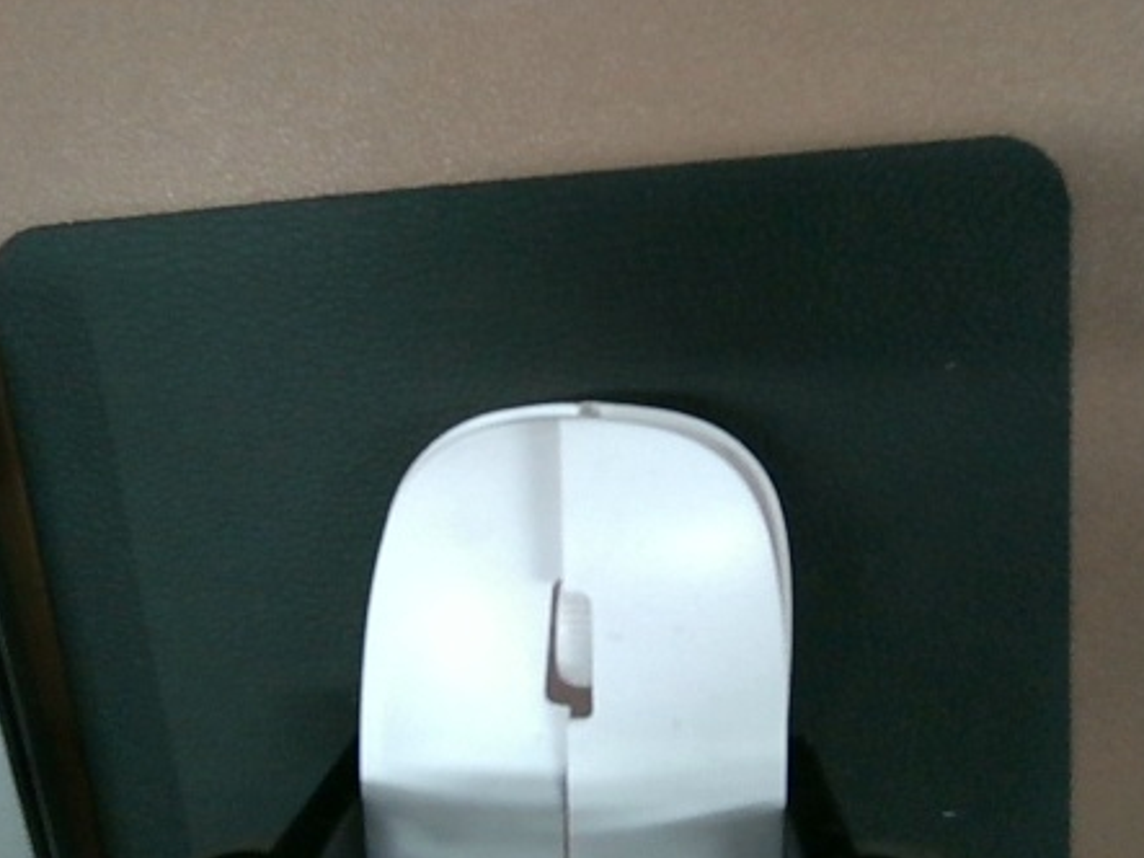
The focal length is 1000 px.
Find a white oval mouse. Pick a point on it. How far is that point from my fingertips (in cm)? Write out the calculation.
Where the fingertips would meet: at (580, 819), depth ≈ 16.4 cm
White oval mouse: at (574, 680), depth ≈ 13.1 cm
Forward = object depth − fingertip depth = 13.1 − 16.4 = -3.3 cm
Right of the fingertips ≈ 0.1 cm
Down from the fingertips ≈ -3.1 cm
Total distance = √(forward² + right² + down²) = √((-3.3)² + 0.1² + (-3.1)²) = 4.5 cm
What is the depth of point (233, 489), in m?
0.156
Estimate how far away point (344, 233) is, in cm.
14.9
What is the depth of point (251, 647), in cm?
16.2
